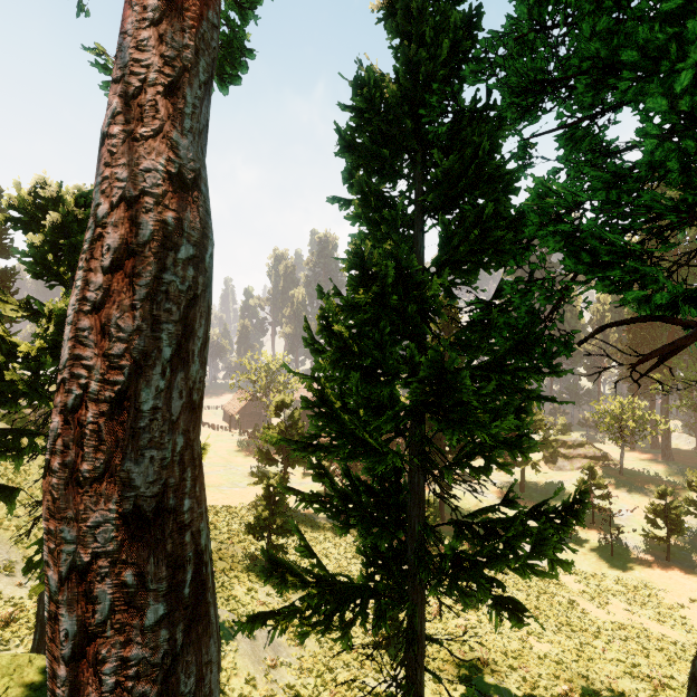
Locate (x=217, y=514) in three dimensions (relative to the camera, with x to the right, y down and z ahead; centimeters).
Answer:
(-1097, 1387, 2987)

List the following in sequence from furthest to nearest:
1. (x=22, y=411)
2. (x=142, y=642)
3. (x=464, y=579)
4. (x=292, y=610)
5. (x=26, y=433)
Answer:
(x=22, y=411)
(x=26, y=433)
(x=292, y=610)
(x=464, y=579)
(x=142, y=642)

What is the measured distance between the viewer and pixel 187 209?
157 inches

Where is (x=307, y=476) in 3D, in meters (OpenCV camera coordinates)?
(-5.63, 17.72, 49.56)

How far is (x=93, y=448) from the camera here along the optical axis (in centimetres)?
331

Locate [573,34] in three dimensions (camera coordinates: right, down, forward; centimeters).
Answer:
(531, -741, 843)

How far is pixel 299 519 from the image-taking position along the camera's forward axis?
1324 inches

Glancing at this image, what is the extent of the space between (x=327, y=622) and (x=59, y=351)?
35.4 feet

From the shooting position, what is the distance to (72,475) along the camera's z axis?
3270 millimetres

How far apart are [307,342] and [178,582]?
22.4 feet

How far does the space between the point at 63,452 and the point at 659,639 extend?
32.2m

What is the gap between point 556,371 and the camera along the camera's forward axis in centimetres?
786

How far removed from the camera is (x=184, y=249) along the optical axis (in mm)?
3904

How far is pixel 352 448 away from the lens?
9.06 meters

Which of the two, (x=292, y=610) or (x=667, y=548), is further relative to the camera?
(x=667, y=548)

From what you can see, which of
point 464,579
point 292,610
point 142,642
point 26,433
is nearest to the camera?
point 142,642

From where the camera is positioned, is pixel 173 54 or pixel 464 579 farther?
pixel 464 579

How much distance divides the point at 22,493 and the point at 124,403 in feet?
85.3

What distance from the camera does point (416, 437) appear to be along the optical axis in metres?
9.68

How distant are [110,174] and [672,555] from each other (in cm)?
4539

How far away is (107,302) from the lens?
11.4 ft

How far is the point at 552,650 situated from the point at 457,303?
92.9ft

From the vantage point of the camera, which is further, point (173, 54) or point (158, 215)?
point (173, 54)
